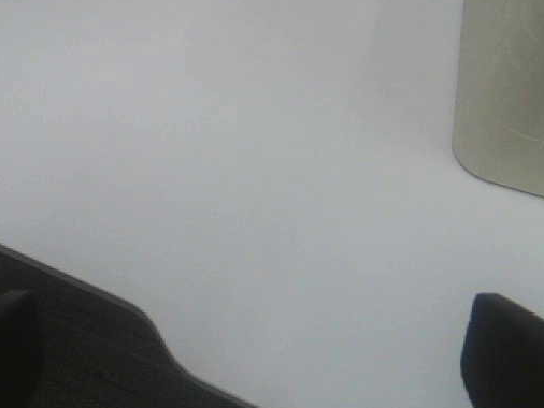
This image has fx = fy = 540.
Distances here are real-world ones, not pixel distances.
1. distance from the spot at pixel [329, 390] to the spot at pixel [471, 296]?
122 mm or so.
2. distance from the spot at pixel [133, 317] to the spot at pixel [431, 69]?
336 mm or so.
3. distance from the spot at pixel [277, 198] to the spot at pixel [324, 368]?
125 mm or so.
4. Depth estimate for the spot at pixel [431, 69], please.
The depth is 492 mm.
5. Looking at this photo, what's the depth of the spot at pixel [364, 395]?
It's roughly 328 mm from the lens.
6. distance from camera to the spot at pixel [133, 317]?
Maybe 359 mm.
